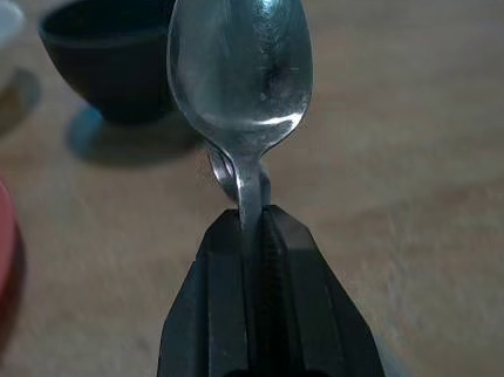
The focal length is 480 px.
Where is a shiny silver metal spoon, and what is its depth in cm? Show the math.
Position in the image: (238, 53)
Edges: (176, 101), (310, 93)
Size in pixels = √((310 - 176)² + (101 - 93)²) = 134 px
True size ≈ 3.6 cm
Depth = focal length × true size / size in pixels = 480 × 3.6 / 134 = 12.9 cm
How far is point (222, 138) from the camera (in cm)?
12.4
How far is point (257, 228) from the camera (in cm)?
10.0
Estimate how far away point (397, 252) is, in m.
0.204
